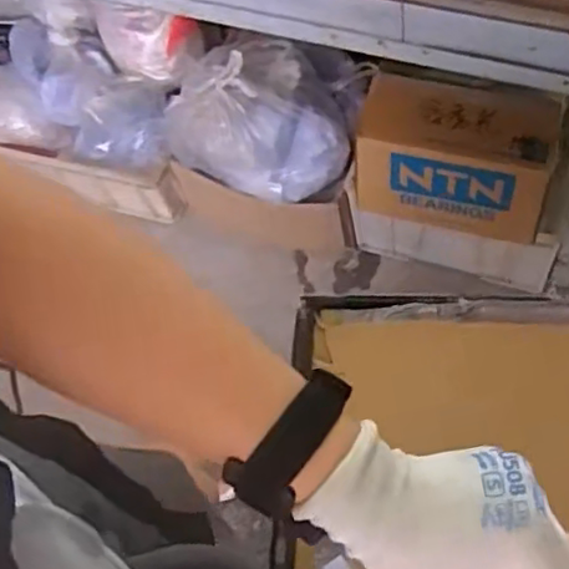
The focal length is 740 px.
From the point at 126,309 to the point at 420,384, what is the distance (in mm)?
278

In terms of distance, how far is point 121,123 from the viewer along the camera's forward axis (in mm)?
1581

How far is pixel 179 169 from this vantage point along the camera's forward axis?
152.0cm

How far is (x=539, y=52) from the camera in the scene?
3.114ft

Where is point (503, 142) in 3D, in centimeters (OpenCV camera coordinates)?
(34.8, -22.5, 111.7)

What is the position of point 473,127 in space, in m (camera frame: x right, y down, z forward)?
(0.306, -0.253, 1.144)

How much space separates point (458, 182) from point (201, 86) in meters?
0.49

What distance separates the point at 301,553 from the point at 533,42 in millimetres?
737

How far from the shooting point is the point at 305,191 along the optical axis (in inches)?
55.01

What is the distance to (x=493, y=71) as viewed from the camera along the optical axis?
1.02 m

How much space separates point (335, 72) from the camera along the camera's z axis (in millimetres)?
1447

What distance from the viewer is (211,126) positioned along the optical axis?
52.60 inches

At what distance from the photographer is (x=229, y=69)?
50.92 inches

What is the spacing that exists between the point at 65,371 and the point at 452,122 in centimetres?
97.2

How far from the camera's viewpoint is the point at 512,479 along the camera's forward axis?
32.9 centimetres

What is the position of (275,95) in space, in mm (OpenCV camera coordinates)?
(-8, -344, 1353)
